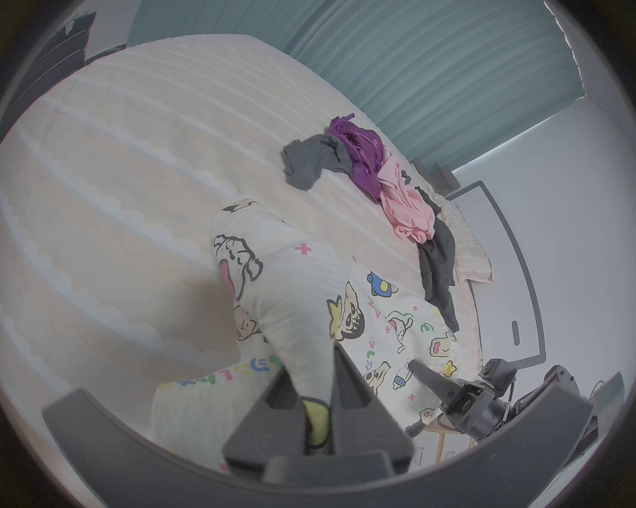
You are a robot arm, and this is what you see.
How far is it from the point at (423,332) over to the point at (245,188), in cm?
26.2 centimeters
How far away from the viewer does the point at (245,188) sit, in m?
0.182 meters
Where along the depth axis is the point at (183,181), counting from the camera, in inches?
5.4 inches
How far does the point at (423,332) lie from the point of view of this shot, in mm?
165 millimeters
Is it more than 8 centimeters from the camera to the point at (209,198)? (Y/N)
Y
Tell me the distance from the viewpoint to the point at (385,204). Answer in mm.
388 millimeters
